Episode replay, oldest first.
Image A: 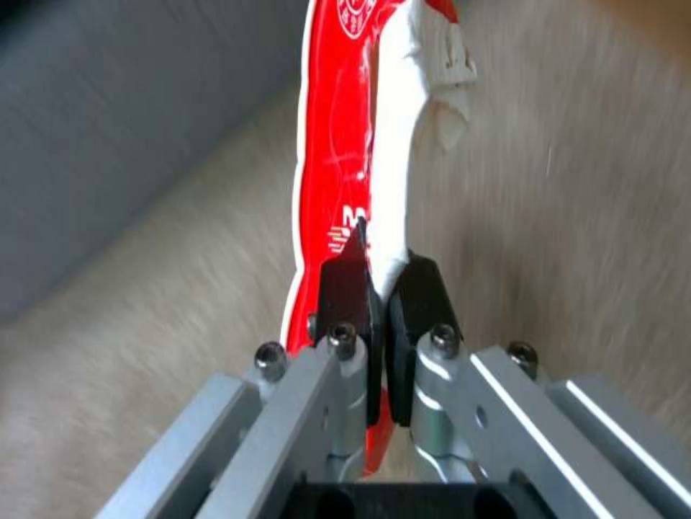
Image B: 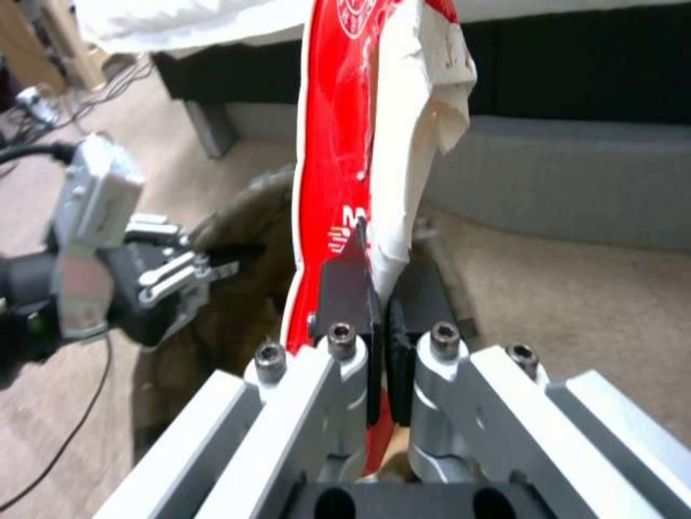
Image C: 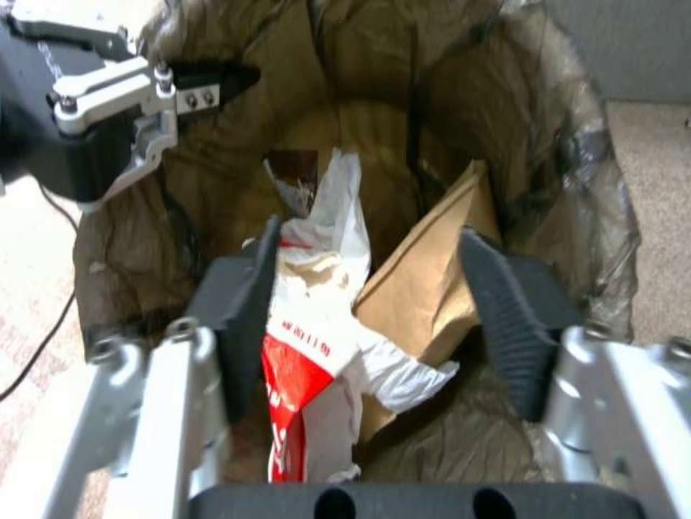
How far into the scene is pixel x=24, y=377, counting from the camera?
27 inches
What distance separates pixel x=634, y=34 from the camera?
19 inches
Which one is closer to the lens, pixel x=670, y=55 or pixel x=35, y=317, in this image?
pixel x=670, y=55
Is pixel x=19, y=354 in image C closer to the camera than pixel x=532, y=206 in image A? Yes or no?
no
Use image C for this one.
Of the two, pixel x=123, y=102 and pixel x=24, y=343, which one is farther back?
pixel x=24, y=343
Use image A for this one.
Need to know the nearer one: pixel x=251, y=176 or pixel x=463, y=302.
pixel x=463, y=302
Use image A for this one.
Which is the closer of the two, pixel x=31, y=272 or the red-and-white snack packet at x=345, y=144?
the red-and-white snack packet at x=345, y=144
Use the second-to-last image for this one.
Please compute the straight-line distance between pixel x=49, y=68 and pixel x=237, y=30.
94 inches
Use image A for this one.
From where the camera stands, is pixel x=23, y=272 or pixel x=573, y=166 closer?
pixel x=573, y=166
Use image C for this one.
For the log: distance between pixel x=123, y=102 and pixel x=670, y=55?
26 inches
